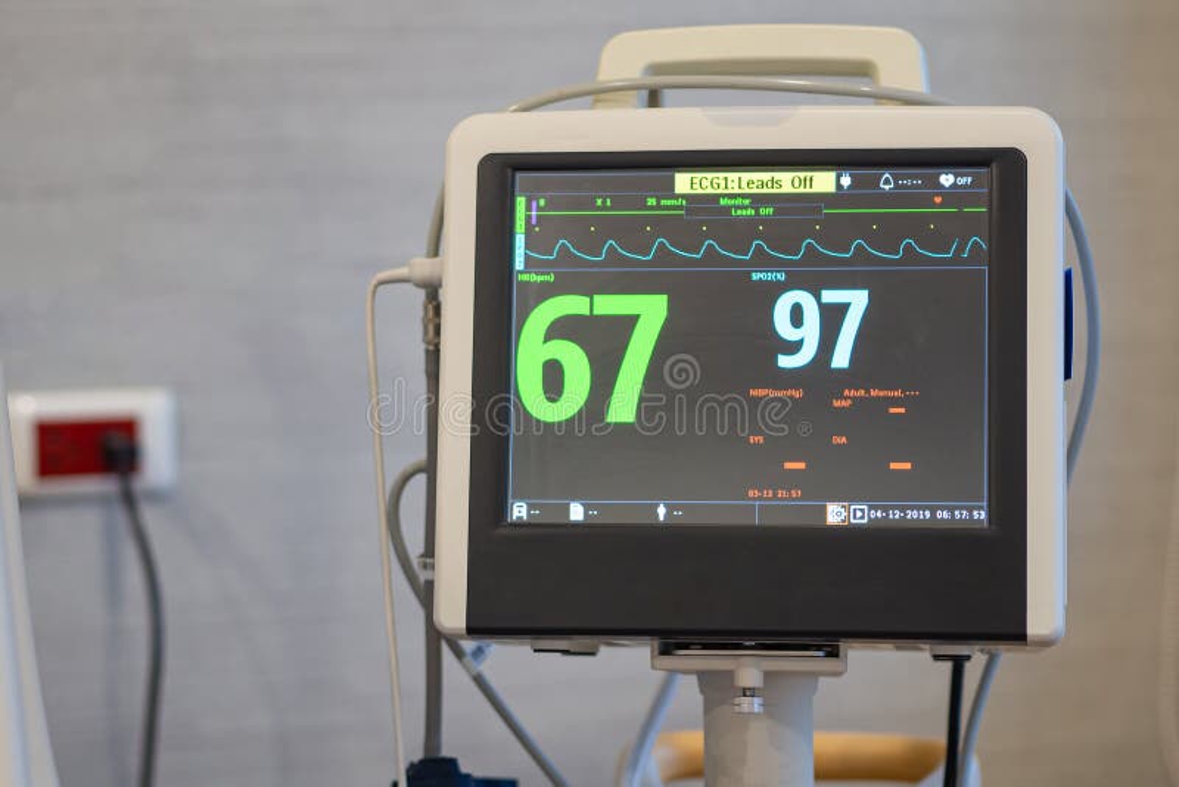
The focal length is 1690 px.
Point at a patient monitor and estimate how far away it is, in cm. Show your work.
Pixel: (753, 376)
Endpoints: (444, 380), (1058, 376)
Size in the image = √((1058 - 444)² + (380 - 376)²) = 614 px
Actual size ≈ 31.6 cm
Distance from the camera = focal length · actual size / size in the image = 1690 · 31.6 / 614 = 87.0 cm
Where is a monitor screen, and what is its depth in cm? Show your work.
Pixel: (752, 348)
Endpoints: (513, 352), (986, 344)
Size in the image = √((986 - 513)² + (352 - 344)²) = 473 px
Actual size ≈ 24.4 cm
Distance from the camera = focal length · actual size / size in the image = 1690 · 24.4 / 473 = 87.2 cm
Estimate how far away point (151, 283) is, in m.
1.205
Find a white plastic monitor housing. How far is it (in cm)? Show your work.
Pixel: (775, 137)
Endpoints: (448, 257), (1063, 305)
Size in the image = √((1063 - 448)² + (305 - 257)²) = 617 px
Actual size ≈ 31.7 cm
Distance from the camera = focal length · actual size / size in the image = 1690 · 31.7 / 617 = 86.8 cm
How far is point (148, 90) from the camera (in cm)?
120.3
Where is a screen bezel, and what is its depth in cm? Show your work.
Pixel: (755, 559)
Endpoints: (472, 492), (1024, 462)
Size in the image = √((1024 - 472)² + (492 - 462)²) = 553 px
Actual size ≈ 28.0 cm
Distance from the camera = focal length · actual size / size in the image = 1690 · 28.0 / 553 = 85.6 cm
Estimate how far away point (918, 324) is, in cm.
86.6
